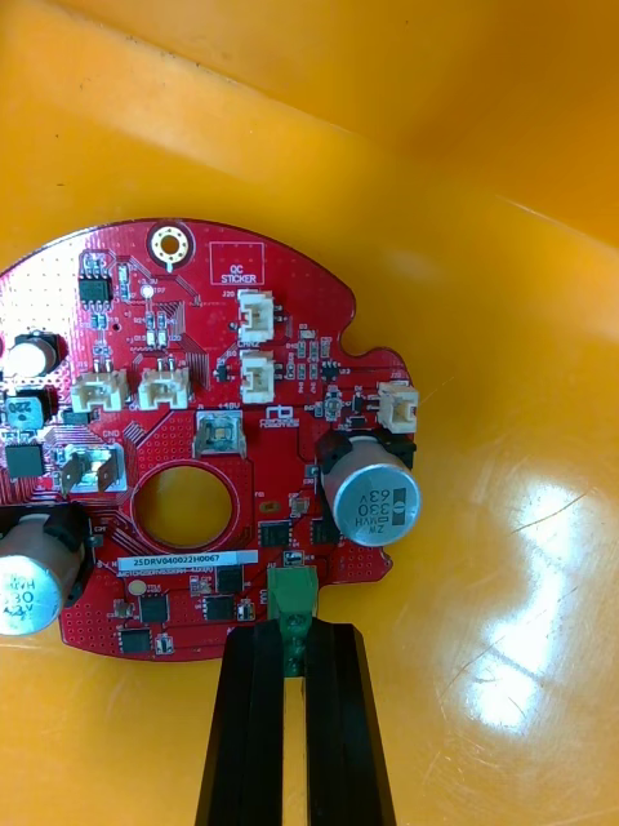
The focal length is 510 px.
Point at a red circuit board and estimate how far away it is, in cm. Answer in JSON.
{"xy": [199, 307], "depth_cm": 9.2}
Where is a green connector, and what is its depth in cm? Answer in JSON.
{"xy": [293, 598], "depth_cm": 10.1}
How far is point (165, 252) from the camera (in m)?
0.090
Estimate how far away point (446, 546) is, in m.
0.114
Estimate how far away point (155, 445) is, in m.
0.097
